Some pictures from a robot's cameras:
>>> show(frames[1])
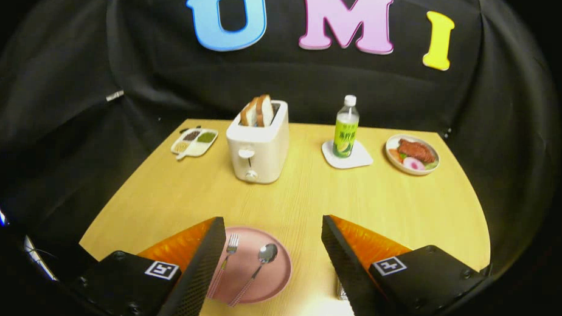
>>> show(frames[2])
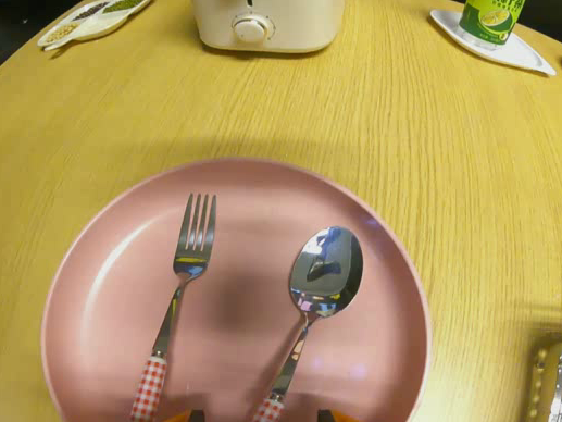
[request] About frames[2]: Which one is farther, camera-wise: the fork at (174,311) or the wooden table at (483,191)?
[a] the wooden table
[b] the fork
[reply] a
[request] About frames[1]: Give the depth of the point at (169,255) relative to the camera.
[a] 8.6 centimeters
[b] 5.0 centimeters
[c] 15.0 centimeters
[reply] a
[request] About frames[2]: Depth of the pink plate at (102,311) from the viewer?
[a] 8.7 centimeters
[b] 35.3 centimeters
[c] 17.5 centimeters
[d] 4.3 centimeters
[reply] c
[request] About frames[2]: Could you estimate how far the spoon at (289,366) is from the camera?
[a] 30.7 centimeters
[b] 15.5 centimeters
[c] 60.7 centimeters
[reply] b
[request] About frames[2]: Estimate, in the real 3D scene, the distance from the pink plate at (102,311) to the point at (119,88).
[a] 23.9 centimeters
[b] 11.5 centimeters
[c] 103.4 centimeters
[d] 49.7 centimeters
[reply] a
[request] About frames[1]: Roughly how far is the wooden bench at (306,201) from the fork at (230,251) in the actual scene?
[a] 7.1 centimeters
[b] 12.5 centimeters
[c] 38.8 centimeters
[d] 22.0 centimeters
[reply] d
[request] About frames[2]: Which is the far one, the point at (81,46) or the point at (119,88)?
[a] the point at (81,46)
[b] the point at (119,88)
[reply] a
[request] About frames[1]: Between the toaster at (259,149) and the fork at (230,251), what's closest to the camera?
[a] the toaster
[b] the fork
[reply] b
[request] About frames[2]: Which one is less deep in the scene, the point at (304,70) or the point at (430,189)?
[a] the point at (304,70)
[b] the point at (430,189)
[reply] b
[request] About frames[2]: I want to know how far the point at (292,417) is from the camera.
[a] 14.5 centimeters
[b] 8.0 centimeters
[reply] a
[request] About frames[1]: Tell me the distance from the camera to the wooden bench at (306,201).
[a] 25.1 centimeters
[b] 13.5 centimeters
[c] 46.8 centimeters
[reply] c
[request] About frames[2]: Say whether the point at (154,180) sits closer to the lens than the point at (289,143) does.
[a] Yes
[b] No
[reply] a
